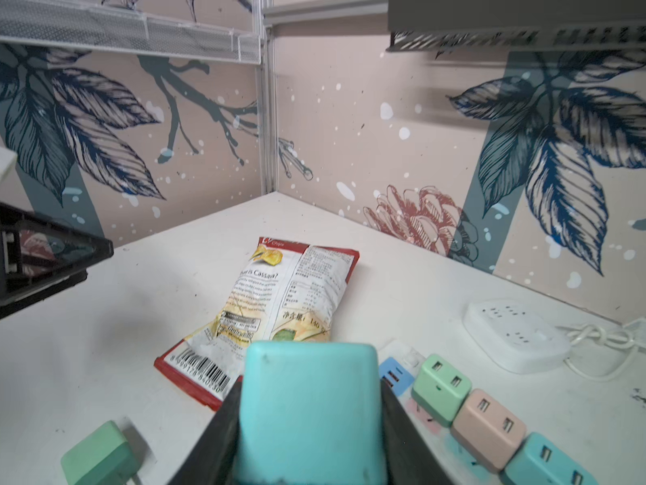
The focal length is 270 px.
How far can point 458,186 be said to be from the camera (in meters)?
0.56

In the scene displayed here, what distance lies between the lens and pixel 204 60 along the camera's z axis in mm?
610

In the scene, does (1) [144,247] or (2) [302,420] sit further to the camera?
(1) [144,247]

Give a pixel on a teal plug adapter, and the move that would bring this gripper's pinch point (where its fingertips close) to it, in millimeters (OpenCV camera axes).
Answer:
[309, 411], offset (2, -6, -20)

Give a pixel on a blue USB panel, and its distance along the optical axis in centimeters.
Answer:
(395, 374), 30.2 centimeters

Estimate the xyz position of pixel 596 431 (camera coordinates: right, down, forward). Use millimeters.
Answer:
(286, 185, 301)

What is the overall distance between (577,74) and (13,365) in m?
0.83

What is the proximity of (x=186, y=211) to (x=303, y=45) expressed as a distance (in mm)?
489

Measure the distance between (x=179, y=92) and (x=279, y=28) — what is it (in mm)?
303

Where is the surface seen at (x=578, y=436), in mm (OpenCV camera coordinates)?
(263, 187, 296)

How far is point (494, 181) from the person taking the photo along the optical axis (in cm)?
52.1

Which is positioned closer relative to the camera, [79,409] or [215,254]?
[79,409]

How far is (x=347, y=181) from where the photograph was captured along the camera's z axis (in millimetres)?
714

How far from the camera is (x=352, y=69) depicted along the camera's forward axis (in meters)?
0.61

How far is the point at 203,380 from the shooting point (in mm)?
280

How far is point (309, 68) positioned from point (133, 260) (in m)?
0.57

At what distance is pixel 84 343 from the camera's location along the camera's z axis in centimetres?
33.7

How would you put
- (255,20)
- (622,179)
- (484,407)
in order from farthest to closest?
(255,20), (622,179), (484,407)

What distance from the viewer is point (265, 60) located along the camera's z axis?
706 millimetres
